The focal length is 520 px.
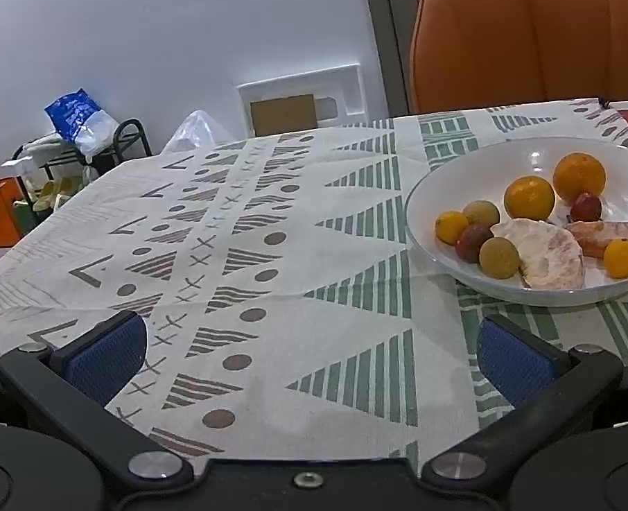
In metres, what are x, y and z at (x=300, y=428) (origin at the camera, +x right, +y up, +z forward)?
(-0.007, -0.093, 0.267)

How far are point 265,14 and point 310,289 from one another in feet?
5.278

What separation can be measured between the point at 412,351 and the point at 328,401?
58 mm

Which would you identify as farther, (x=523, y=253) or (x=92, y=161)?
(x=92, y=161)

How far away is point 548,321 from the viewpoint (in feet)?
0.949

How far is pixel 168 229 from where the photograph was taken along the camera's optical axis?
0.492m

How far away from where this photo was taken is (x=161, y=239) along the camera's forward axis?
0.473 metres

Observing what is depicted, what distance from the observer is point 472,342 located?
0.292m

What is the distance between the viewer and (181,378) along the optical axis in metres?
0.319

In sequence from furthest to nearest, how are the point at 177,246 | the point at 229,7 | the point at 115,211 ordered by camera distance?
1. the point at 229,7
2. the point at 115,211
3. the point at 177,246

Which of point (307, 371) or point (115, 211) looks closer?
point (307, 371)

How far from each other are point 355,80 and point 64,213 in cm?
136.7

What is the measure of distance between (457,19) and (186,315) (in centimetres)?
65.5

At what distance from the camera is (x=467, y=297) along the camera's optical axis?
0.324 meters

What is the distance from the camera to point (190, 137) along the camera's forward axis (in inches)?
71.02

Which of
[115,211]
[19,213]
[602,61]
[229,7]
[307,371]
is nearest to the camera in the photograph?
[307,371]

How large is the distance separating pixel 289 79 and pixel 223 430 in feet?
5.529

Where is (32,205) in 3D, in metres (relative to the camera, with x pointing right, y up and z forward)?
(-1.293, 0.199, 2.129)

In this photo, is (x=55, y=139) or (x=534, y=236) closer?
(x=534, y=236)

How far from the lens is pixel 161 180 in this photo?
629mm

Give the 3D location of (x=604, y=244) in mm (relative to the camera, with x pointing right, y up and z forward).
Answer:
(190, 2, 302)

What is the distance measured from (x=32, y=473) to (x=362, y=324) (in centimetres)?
28.3

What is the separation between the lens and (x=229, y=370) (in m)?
0.317
